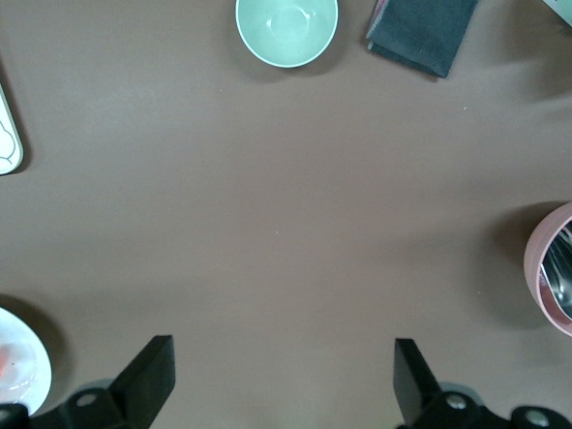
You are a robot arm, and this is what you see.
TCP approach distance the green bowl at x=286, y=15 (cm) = 35
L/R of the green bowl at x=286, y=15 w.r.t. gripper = left
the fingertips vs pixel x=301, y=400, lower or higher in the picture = higher
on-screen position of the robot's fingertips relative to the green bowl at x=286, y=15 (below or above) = below
